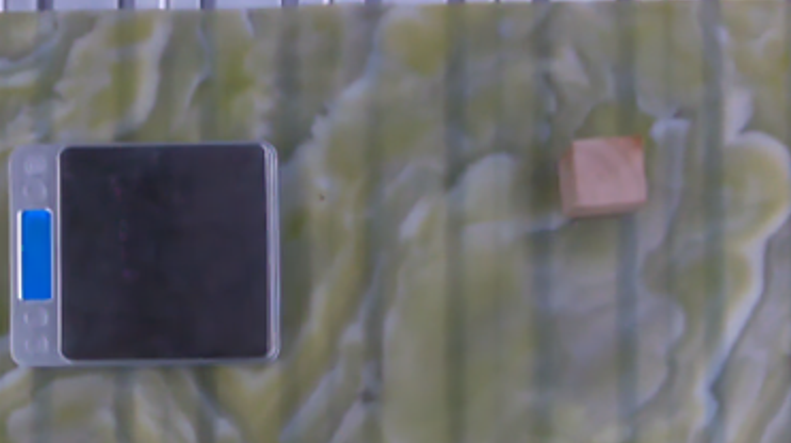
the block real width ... 36 millimetres
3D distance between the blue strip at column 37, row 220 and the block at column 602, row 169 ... 262 millimetres
